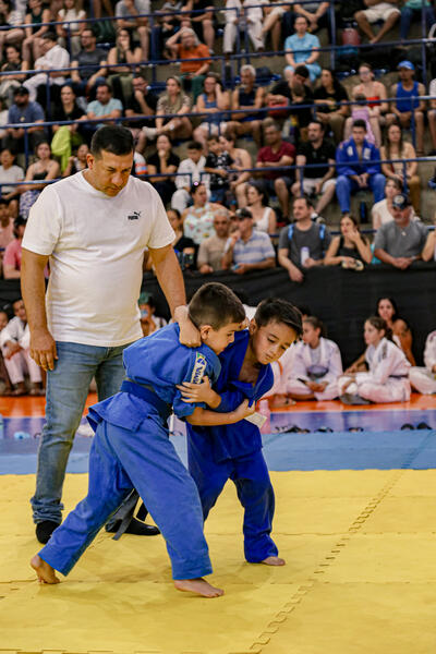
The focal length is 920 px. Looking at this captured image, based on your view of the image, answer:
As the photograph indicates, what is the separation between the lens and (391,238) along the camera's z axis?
10414 mm

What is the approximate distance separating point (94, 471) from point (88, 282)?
1056mm

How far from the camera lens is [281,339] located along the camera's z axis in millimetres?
3625

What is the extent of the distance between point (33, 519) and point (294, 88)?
947cm

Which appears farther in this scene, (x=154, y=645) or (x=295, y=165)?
(x=295, y=165)

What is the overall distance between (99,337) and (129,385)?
76 centimetres

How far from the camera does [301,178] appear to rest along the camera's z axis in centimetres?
1190

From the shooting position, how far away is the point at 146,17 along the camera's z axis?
15227 millimetres

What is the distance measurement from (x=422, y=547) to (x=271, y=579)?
2.45 feet

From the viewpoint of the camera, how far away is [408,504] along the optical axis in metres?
4.81

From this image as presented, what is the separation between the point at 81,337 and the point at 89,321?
89mm

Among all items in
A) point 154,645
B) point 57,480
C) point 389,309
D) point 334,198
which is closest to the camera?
point 154,645

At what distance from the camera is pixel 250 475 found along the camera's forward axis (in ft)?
12.7

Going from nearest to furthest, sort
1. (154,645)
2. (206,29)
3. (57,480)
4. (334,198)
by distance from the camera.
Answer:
1. (154,645)
2. (57,480)
3. (334,198)
4. (206,29)

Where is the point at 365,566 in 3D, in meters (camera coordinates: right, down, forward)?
(0.60, 0.97, 3.73)

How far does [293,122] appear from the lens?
1276cm

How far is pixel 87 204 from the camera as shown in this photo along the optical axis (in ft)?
14.2

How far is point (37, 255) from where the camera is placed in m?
4.33

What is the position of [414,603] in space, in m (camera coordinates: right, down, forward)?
(0.69, 0.97, 3.22)

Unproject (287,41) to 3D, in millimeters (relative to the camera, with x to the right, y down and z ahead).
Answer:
(1063, -4377, 14086)

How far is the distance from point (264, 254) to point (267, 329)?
23.3 ft

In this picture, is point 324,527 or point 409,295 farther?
point 409,295
